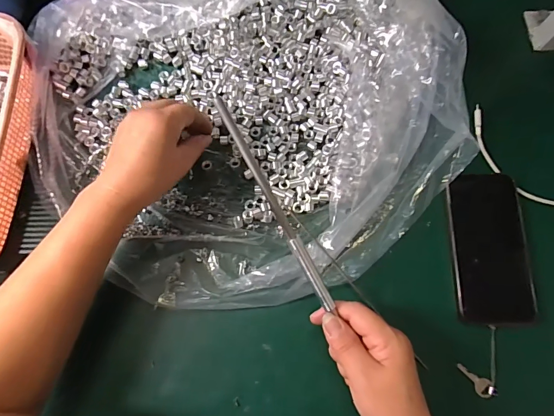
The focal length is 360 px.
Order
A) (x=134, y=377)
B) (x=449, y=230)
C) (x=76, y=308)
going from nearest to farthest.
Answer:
(x=76, y=308) → (x=134, y=377) → (x=449, y=230)

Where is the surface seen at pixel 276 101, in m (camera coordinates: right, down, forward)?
(-0.001, -0.127, 0.431)

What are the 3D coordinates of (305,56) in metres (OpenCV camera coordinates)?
(0.035, -0.185, 0.445)

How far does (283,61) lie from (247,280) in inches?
10.55

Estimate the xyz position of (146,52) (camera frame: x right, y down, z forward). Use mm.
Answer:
(-163, -194, 453)

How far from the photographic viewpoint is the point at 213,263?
0.386m

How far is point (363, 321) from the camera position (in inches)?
12.38

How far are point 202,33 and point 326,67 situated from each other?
0.160 m

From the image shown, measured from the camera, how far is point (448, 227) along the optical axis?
39.6 centimetres

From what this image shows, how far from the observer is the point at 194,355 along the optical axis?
1.197 ft

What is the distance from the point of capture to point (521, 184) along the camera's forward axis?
0.397m

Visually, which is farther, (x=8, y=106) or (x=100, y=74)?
(x=100, y=74)

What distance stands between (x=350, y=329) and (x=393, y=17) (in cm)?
33.9

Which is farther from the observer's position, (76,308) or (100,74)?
(100,74)

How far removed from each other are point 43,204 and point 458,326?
460 millimetres

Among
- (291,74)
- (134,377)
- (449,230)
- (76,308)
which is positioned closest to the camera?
(76,308)

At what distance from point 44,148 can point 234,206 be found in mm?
218

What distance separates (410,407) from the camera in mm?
280

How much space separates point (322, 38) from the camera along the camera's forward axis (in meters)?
0.448

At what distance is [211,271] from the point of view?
38.4 centimetres

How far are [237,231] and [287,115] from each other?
15.1cm

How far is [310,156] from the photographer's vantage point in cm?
41.3
